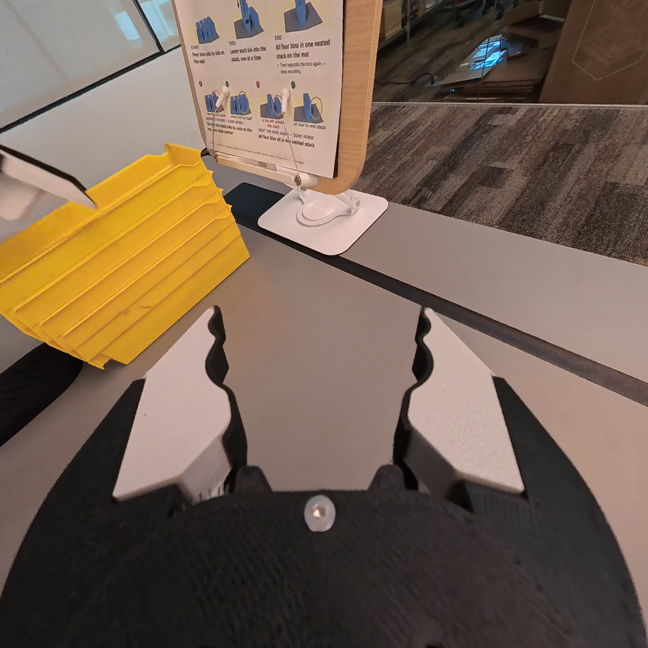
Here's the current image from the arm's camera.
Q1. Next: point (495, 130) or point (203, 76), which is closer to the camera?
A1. Point (203, 76)

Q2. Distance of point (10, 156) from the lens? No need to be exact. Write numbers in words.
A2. Twenty-four centimetres

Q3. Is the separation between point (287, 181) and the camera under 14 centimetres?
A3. Nope

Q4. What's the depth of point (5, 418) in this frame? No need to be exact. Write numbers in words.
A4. Thirty-nine centimetres

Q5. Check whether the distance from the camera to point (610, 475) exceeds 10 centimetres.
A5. Yep

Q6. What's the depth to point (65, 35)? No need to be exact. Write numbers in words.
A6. One hundred ninety-two centimetres

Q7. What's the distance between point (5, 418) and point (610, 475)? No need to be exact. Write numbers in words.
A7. Seventy-two centimetres

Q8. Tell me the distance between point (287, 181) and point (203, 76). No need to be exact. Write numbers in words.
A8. Twenty-one centimetres

